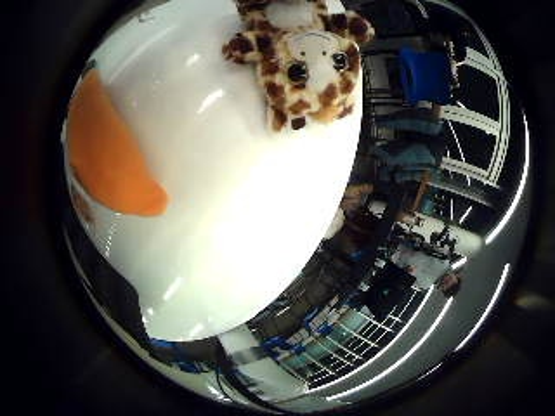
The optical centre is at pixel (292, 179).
How far is the spot at (219, 78) from me, looking through this camera?
I'd say 8.7 cm.
camera to the spot at (398, 215) distance pls
The camera is 72.6 cm from the spot at (398, 215).
Depth-wise, which is further back, the spot at (337, 160) or the spot at (179, 144)?
The spot at (337, 160), I'd say.
I want to know how far the spot at (228, 99) is from the camera.
About 9.9 cm from the camera.
